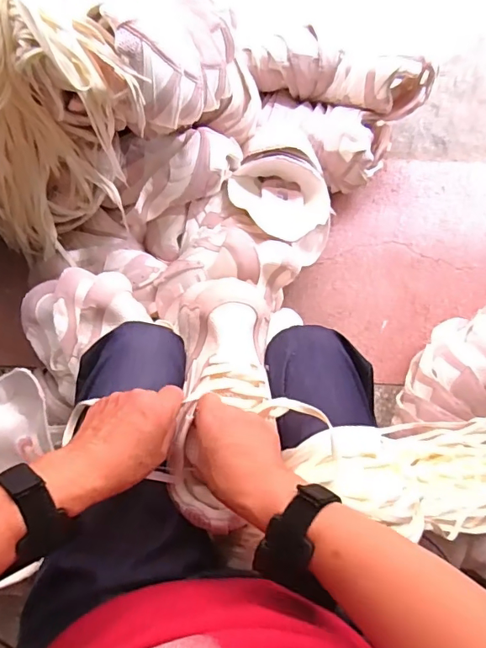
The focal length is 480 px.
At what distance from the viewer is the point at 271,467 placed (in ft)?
1.25

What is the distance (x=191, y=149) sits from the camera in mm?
786

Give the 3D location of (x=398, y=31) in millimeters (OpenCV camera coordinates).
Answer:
(407, -766, 1259)

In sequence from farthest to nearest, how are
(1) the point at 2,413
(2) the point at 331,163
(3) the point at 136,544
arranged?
(2) the point at 331,163 → (1) the point at 2,413 → (3) the point at 136,544

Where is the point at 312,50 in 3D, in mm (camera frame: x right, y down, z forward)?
(129, -509, 896)

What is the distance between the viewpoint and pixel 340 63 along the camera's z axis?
913 mm

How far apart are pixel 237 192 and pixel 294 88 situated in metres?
0.26

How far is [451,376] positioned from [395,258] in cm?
30.9

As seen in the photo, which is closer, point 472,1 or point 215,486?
point 215,486

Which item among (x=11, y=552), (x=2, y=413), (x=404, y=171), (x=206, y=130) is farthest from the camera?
(x=404, y=171)

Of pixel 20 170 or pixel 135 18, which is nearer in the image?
pixel 135 18

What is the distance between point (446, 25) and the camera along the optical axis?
1.24 meters

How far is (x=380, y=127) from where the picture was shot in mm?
967

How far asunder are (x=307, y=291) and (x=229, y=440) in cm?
61.5

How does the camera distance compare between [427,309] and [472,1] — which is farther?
[472,1]

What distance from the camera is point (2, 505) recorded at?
0.994 ft

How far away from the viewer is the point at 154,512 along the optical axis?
1.449ft

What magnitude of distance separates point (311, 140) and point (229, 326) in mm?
607

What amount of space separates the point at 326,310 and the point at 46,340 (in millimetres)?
524

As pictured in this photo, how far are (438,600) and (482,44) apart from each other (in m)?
1.35

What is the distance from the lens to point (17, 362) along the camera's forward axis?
92.0 cm

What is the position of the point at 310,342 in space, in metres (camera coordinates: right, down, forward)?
(0.073, 0.019, 0.515)

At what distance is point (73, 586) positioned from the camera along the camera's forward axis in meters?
0.41
